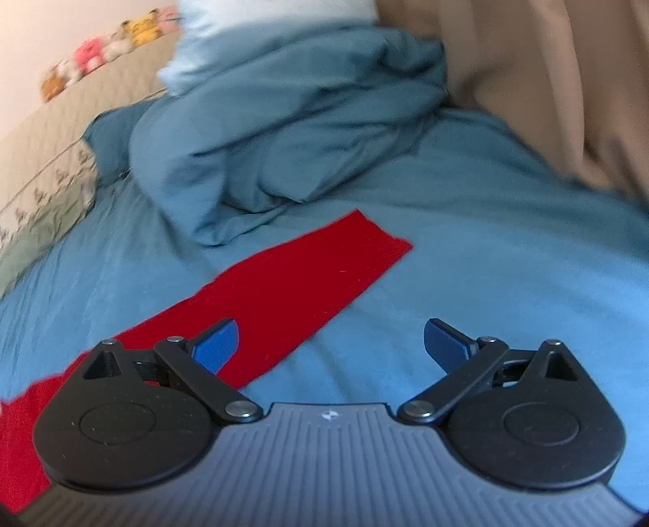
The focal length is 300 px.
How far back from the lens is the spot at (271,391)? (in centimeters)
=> 18.4 cm
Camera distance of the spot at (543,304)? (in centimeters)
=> 17.3 cm
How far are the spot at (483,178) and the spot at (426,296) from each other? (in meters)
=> 0.186 m
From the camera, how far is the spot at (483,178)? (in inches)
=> 12.1 in
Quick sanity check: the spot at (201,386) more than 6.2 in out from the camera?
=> No
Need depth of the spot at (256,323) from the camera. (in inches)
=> 9.1 in
